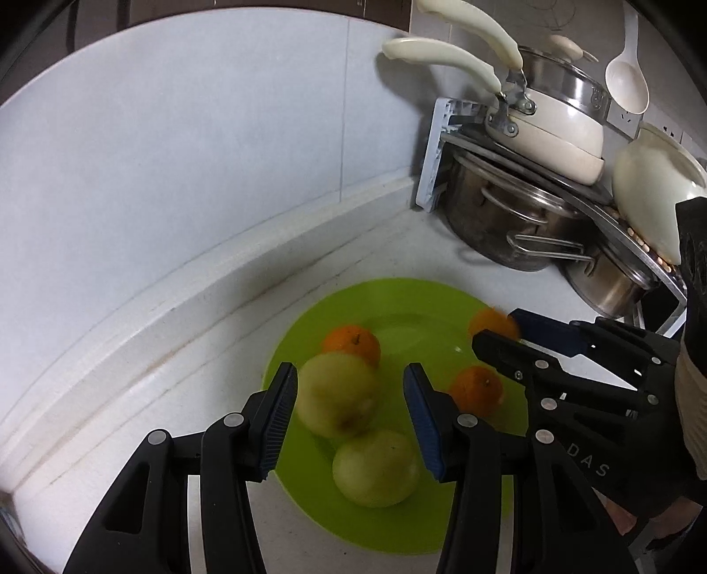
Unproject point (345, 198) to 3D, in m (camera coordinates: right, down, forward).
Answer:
(-0.005, -0.111, 0.281)

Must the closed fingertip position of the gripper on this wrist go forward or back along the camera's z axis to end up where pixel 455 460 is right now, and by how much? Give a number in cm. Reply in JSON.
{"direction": "back", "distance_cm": 6.7}

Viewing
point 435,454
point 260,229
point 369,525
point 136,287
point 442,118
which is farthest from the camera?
point 442,118

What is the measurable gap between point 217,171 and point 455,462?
212mm

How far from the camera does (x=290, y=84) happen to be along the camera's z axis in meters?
0.154

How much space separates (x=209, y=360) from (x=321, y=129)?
221mm

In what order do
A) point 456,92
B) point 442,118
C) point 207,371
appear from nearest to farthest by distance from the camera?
point 207,371 < point 442,118 < point 456,92

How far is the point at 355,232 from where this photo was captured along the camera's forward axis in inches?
12.17

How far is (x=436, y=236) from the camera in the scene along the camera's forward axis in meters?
0.334

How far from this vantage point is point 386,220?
1.127ft

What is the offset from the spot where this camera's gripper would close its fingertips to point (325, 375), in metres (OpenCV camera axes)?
(-0.013, 0.006, 0.013)

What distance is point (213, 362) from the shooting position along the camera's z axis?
202mm

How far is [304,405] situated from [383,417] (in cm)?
6.9

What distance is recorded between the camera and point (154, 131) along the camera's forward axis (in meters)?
0.109

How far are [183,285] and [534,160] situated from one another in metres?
0.367

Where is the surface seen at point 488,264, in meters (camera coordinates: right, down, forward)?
(0.171, -0.044, 0.305)

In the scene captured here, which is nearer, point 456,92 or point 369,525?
point 369,525

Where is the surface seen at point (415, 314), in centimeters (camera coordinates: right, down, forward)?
(5.7, 1.3, 23.4)

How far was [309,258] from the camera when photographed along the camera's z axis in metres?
0.276

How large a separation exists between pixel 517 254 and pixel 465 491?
306mm

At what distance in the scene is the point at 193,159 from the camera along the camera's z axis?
0.143 metres

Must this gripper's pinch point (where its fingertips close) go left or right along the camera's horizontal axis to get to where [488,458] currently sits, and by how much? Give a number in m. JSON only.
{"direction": "right", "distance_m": 0.037}

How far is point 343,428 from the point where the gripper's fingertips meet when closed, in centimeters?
3.5

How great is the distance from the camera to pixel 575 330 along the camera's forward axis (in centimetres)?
11.7

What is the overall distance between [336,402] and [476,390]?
0.093 metres

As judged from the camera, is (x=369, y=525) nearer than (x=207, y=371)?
Yes

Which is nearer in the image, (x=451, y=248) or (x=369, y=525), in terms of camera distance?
(x=369, y=525)
